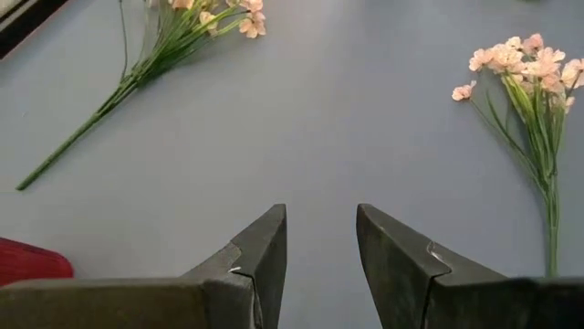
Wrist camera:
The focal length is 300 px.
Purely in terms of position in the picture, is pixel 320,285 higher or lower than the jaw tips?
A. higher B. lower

B

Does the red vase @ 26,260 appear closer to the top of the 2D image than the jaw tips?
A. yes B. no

B

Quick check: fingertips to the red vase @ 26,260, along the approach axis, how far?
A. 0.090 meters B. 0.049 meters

B

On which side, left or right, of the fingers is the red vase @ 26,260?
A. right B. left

B

